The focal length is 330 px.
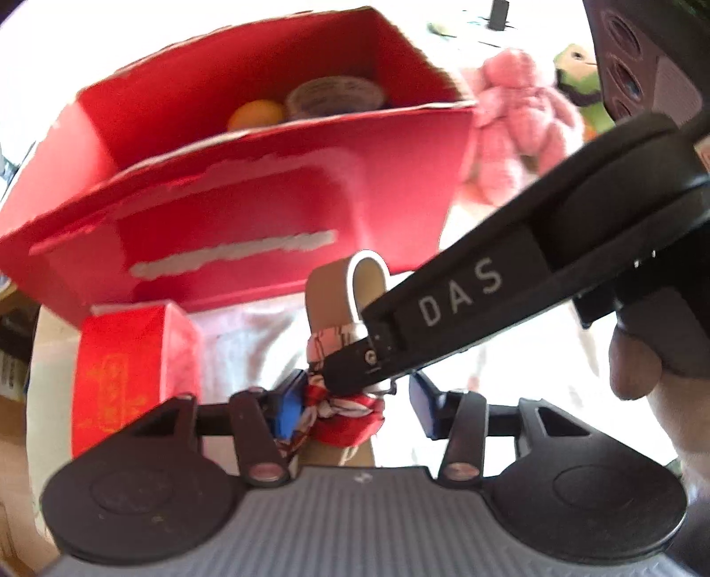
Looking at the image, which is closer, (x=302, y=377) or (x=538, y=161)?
(x=302, y=377)

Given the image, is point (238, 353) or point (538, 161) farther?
point (538, 161)

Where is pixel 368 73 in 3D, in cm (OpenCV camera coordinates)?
(0.2, -21.0, 26.1)

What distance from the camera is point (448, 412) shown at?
94 millimetres

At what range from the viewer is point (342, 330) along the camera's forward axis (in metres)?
0.13

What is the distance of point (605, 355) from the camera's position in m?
0.19

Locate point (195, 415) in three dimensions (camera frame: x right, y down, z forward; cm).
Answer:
(-4.8, 3.3, 7.9)

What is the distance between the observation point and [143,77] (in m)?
0.20

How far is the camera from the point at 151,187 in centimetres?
12.1

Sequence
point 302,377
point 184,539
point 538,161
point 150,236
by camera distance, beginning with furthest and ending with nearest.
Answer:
point 538,161, point 150,236, point 302,377, point 184,539

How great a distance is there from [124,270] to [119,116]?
0.20m

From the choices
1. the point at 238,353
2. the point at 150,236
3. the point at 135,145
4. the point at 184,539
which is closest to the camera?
the point at 184,539

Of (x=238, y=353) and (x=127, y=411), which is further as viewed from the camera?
(x=238, y=353)

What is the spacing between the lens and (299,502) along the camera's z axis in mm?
52

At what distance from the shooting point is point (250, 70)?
234 millimetres

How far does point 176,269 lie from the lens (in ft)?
0.59

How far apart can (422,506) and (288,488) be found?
2.6 centimetres

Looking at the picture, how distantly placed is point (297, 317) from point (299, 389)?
0.314 feet

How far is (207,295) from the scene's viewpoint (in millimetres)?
212

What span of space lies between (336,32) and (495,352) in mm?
286

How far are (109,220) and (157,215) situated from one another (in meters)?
0.03

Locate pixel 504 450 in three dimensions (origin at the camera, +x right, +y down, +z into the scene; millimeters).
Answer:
(79, 88, 162)

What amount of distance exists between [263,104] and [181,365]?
221 millimetres
